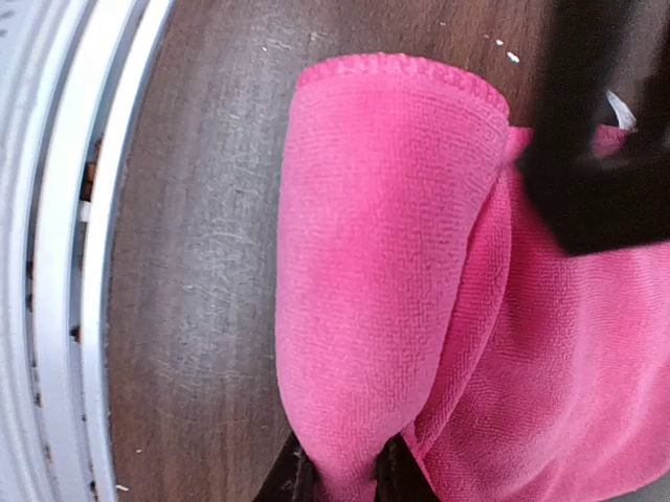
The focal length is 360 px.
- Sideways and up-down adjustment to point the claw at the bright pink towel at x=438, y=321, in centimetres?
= right: 2.1, then up: 4.1
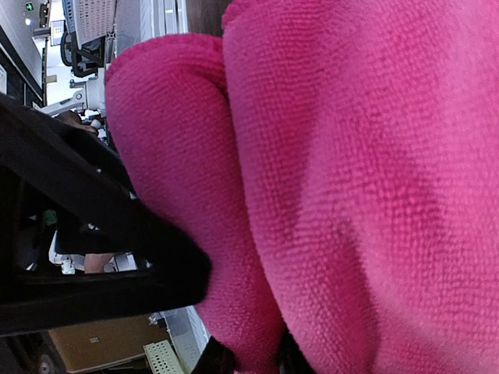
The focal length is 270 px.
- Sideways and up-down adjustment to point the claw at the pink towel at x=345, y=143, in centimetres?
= right: 1.5, then up: 7.5
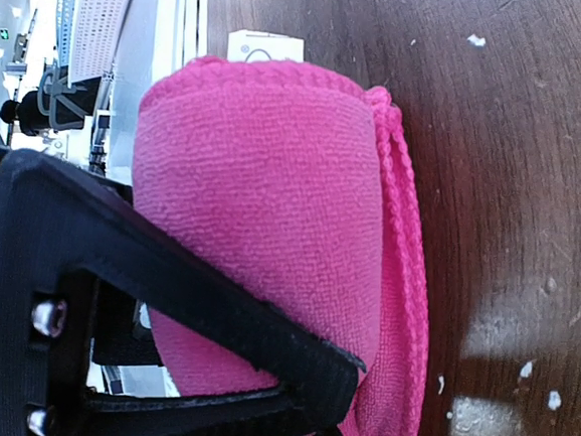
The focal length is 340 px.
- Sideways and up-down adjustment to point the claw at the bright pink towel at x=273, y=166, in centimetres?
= right: 0.0, then up: 7.4
